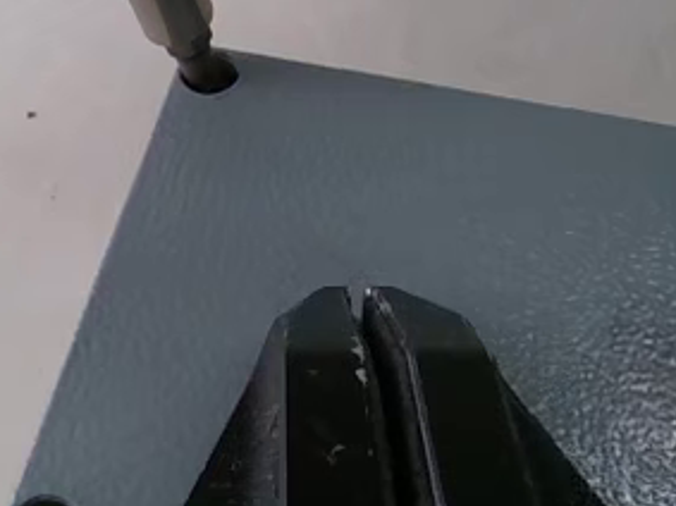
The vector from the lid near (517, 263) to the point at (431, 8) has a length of 12.1 centimeters.
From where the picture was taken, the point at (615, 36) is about 21.4 centimeters away.
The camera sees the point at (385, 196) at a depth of 11.5 centimeters.
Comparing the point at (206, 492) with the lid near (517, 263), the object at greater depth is the lid near (517, 263).
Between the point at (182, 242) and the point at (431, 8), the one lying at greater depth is the point at (431, 8).
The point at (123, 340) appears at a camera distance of 10.3 centimeters.
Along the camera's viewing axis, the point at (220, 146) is 11.8 centimeters out.
